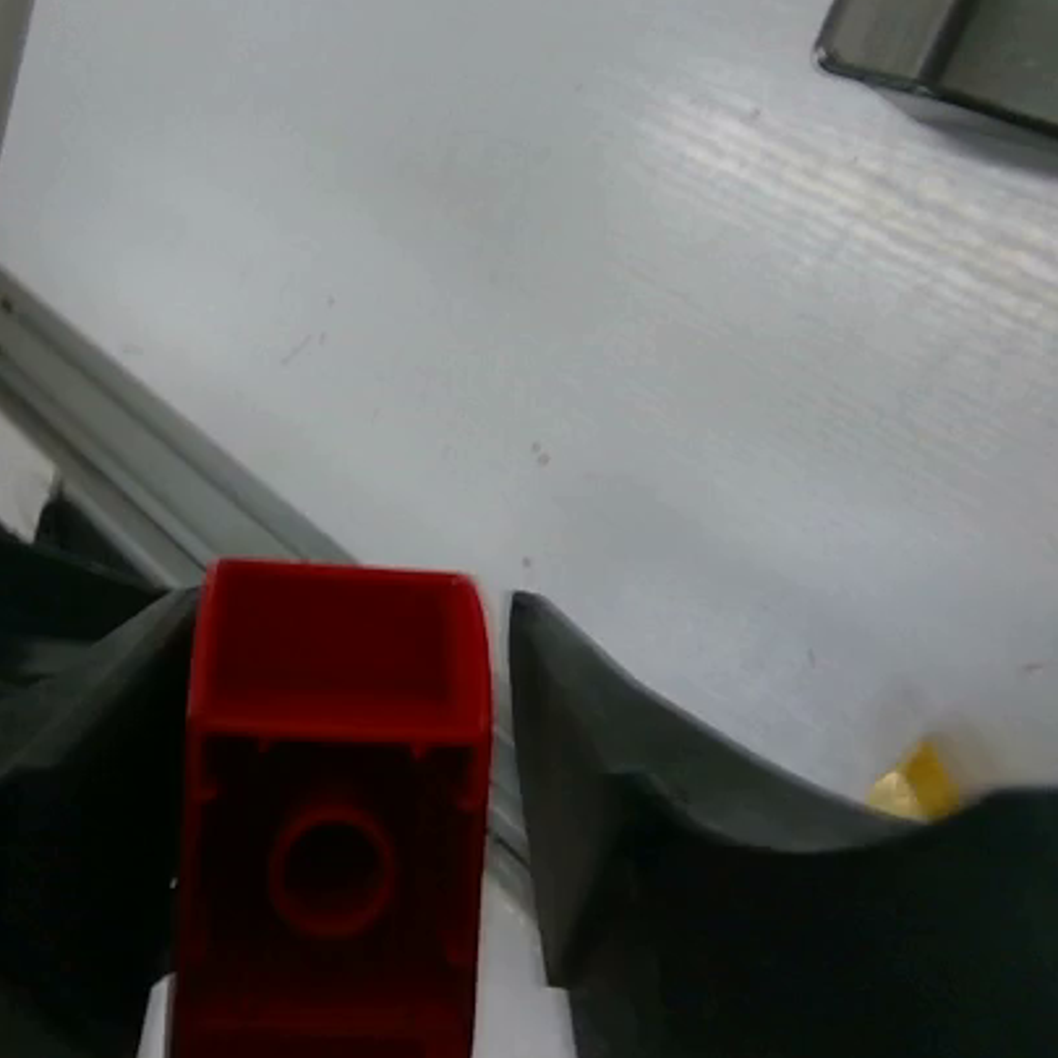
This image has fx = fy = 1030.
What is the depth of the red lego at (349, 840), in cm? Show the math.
Actual span ~ 3.2 cm
Edges: (184, 831), (481, 848)
Span in the image = sqrt((481 - 184)**2 + (848 - 831)**2) = 297 px
Distance from the camera = focal length * actual span / span in the image = 1030 * 3.2 / 297 = 11.1 cm
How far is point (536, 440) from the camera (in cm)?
37.3
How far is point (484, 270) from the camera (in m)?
0.381
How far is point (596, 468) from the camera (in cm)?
35.8
